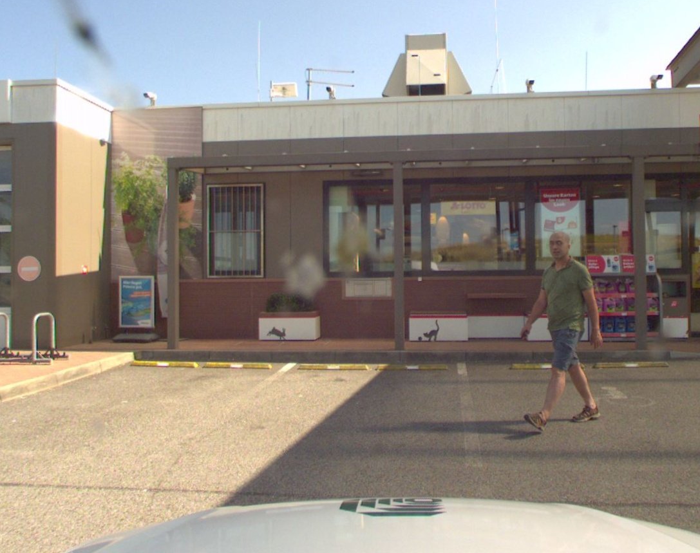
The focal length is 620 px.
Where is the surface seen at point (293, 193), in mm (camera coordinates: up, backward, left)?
(1531, -11657, 1024)

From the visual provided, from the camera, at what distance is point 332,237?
11.7m

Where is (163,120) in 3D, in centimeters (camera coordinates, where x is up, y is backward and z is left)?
(294, -1201, 352)

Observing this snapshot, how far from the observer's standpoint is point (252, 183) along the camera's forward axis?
11.7m

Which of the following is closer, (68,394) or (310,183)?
(68,394)

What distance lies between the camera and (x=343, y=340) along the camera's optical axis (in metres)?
11.0

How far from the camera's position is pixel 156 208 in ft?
39.4

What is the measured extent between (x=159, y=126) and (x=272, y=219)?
9.23 ft

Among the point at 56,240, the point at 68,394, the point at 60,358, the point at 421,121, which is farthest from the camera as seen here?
the point at 421,121

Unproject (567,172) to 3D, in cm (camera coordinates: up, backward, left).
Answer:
(185, -1095, -392)

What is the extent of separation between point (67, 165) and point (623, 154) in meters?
9.00

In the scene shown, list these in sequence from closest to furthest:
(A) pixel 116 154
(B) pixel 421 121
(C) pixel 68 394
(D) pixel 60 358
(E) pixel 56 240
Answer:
(C) pixel 68 394
(D) pixel 60 358
(E) pixel 56 240
(B) pixel 421 121
(A) pixel 116 154

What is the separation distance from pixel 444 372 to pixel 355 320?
3289mm

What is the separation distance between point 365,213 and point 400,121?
3.67 m

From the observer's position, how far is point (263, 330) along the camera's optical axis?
11229mm

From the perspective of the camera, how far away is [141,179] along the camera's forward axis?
12075 millimetres

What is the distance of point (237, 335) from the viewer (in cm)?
1179

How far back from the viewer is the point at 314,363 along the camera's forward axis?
910cm

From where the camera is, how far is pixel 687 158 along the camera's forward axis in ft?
34.7

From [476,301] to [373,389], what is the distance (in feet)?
13.7

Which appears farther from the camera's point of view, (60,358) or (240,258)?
(240,258)

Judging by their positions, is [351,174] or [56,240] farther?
[351,174]

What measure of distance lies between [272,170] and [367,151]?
179 cm
